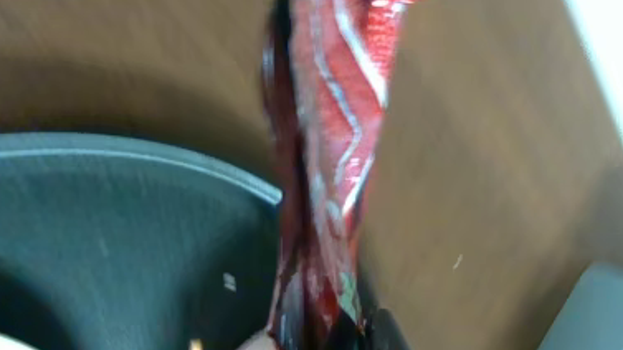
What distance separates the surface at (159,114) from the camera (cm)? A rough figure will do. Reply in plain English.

The camera is 24 cm from the surface at (159,114).

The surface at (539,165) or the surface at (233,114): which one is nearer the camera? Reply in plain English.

The surface at (233,114) is the nearer one.

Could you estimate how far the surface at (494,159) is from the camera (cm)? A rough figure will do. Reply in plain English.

Its depth is about 38 cm.

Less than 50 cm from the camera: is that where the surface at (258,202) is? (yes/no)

yes

